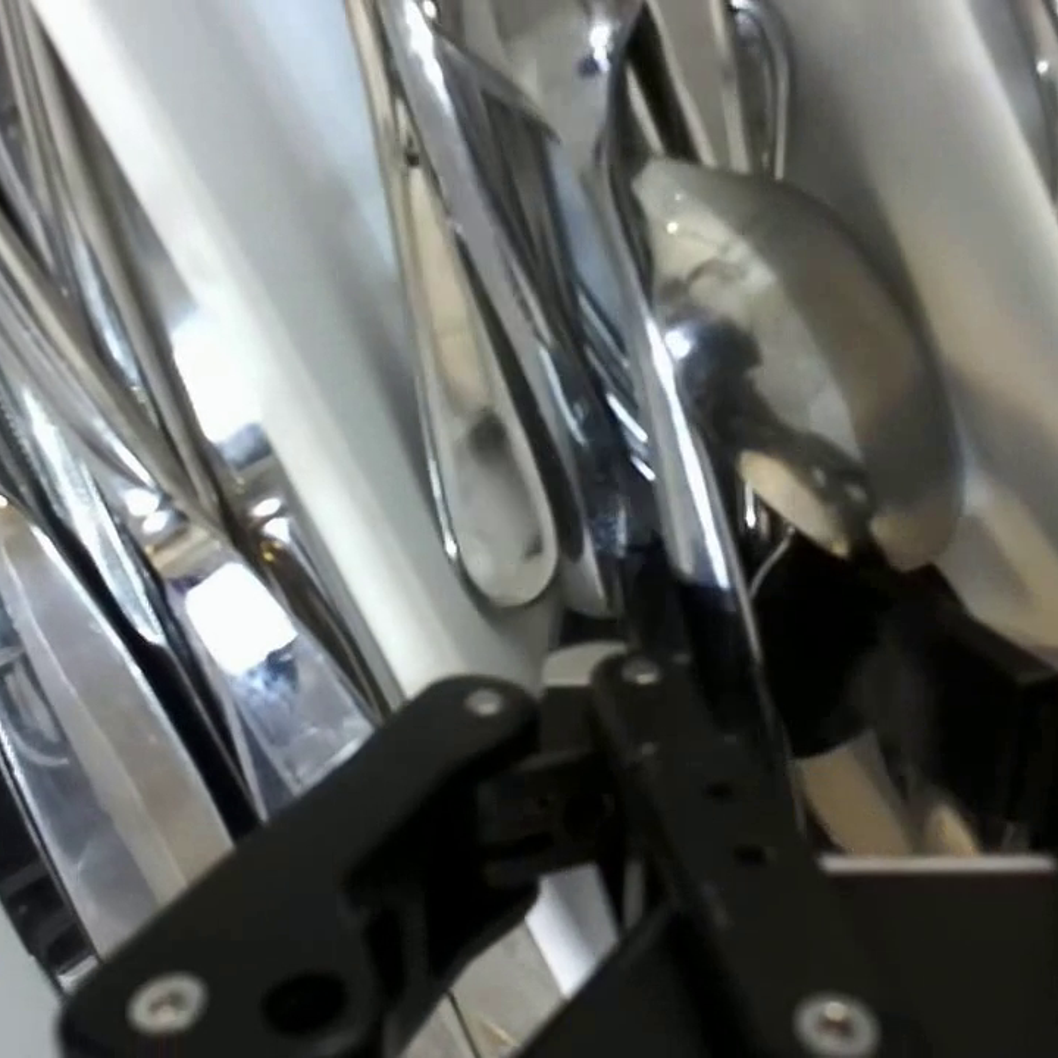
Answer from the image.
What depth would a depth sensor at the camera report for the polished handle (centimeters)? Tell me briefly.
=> Depth: 14.5 cm.
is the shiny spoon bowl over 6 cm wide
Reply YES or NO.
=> NO
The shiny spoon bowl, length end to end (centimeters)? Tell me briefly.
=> It's about 6.4 cm long.
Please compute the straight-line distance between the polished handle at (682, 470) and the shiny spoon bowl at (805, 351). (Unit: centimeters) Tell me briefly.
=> 2.3 cm or so.
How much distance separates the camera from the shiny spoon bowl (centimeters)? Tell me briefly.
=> 14.3 cm from the camera.
